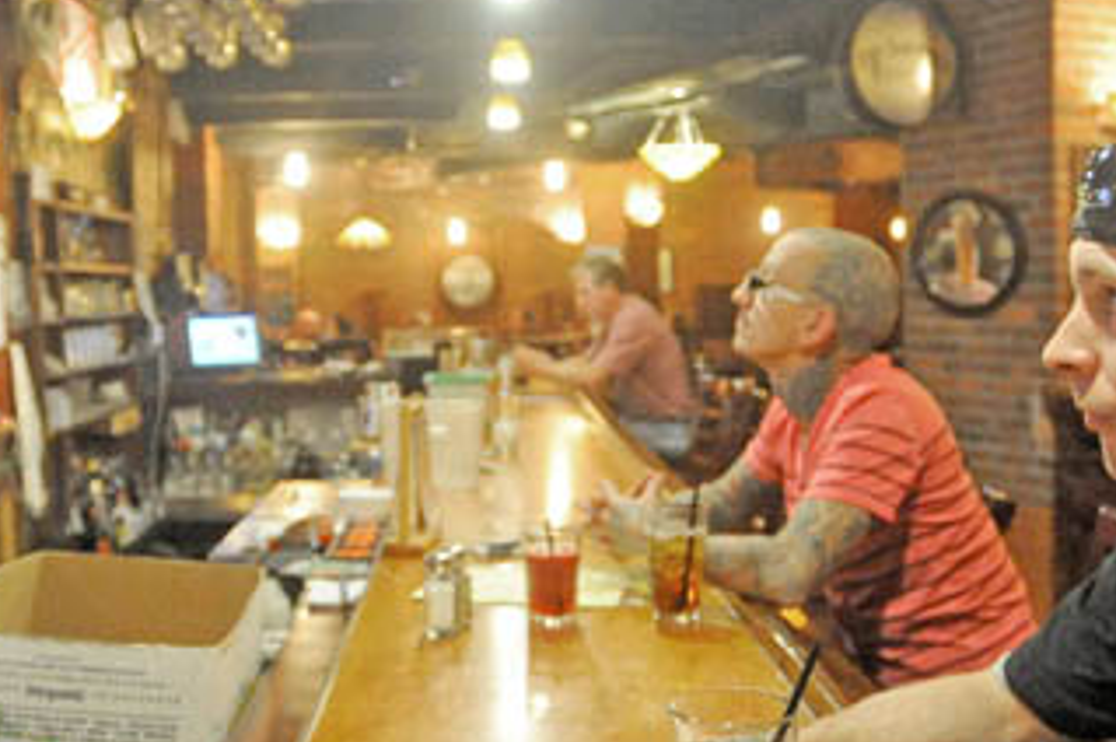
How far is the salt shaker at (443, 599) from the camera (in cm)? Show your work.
Edges: (443, 547), (448, 639)
Real size ≈ 12.9 cm
Size in the image = √((448 − 443)² + (639 − 547)²) = 92 px
Focal length ≈ 1380 px
Depth = focal length × real size / size in the image = 1380 × 12.9 / 92 = 193.5 cm
